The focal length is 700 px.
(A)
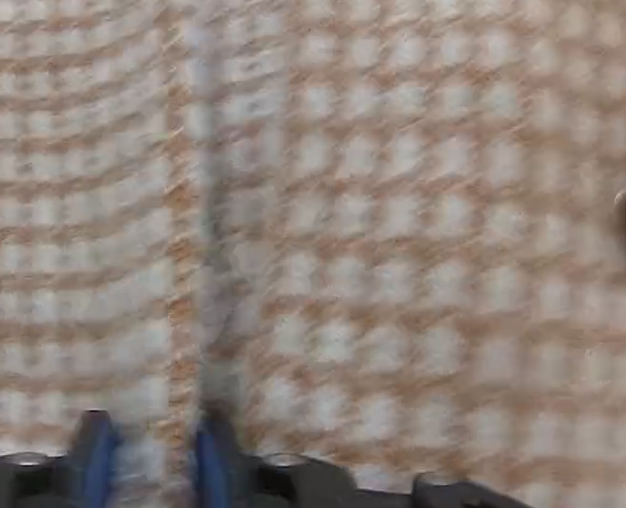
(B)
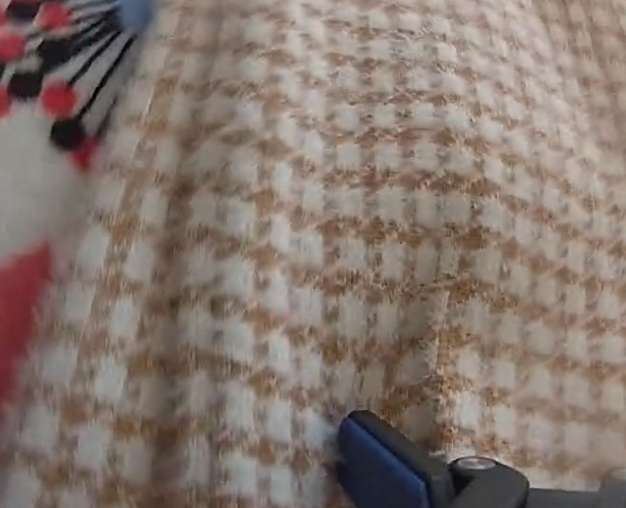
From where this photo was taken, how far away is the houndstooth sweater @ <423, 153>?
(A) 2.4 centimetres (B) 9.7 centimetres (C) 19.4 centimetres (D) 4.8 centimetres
(C)
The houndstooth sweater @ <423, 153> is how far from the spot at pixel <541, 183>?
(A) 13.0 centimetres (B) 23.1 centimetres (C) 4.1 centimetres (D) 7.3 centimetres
(C)
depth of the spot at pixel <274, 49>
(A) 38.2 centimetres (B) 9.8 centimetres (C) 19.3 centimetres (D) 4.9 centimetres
(C)
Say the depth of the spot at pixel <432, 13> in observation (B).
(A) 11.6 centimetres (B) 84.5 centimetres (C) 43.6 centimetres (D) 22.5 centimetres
(D)
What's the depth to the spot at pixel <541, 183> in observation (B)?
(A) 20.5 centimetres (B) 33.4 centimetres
(A)
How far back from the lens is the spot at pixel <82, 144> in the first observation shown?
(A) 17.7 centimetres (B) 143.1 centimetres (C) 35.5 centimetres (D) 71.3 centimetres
(A)
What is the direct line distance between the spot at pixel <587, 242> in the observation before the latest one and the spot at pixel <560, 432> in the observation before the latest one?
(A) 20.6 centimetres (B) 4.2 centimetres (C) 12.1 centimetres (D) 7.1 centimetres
(B)
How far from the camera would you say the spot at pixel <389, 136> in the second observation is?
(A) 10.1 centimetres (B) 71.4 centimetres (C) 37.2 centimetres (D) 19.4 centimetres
(D)
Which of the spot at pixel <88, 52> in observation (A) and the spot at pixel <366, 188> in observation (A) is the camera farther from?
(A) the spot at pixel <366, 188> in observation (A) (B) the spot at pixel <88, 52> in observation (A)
(B)
